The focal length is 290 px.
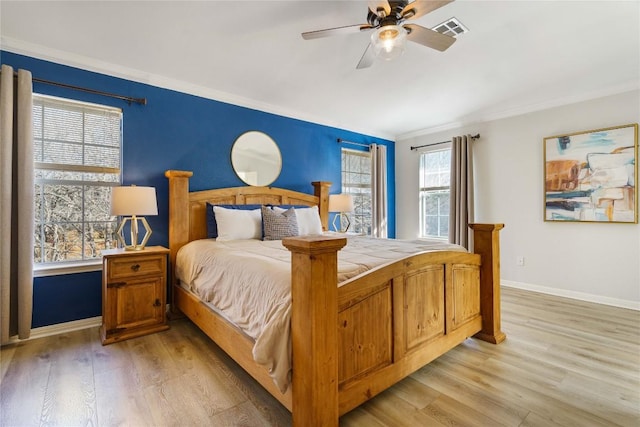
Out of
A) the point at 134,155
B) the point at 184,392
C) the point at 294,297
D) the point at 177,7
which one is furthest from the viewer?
the point at 134,155

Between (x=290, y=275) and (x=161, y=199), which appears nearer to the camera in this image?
(x=290, y=275)

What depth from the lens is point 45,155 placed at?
103 inches

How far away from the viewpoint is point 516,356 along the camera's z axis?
2158 millimetres

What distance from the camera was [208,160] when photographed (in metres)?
3.44

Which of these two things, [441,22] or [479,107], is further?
[479,107]

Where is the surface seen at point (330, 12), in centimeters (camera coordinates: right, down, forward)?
(8, -147, 215)

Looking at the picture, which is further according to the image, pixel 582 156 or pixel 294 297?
pixel 582 156

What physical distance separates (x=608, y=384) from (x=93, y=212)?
4232 millimetres

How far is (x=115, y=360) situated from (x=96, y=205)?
1519 millimetres

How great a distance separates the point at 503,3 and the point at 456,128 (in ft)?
9.12

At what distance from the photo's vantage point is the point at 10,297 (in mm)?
2338

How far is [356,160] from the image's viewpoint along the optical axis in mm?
5109

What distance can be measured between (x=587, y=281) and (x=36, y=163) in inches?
232

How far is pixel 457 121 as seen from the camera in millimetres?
4598

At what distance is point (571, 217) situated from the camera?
11.8 ft

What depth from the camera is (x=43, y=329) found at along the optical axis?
8.23 ft

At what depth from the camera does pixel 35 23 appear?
2219 mm

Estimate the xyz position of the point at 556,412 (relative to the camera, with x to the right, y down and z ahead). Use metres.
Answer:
(1.26, 1.06, 1.57)

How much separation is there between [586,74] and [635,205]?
1514 mm

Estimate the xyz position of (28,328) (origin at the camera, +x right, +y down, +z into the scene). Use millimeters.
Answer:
(-2346, 925, 2363)

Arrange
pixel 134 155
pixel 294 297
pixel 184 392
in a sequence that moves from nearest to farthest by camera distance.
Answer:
pixel 294 297 < pixel 184 392 < pixel 134 155

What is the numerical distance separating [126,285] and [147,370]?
2.61 ft
